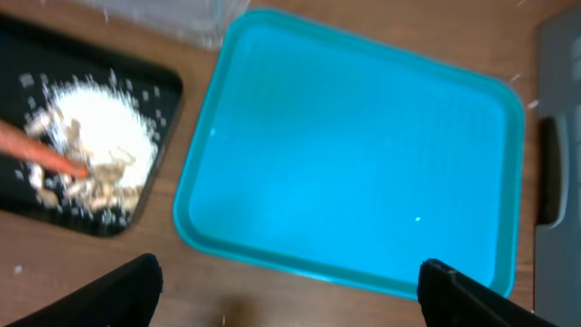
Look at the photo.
camera range to the spot at pixel (83, 291): 3 inches.
camera range to the spot at pixel (123, 75): 14 inches.
camera range to the spot at pixel (440, 66): 16 inches.
camera range to the spot at pixel (331, 193): 14 inches.
camera range to the spot at pixel (517, 284): 15 inches.
camera range to the spot at pixel (62, 158): 12 inches.
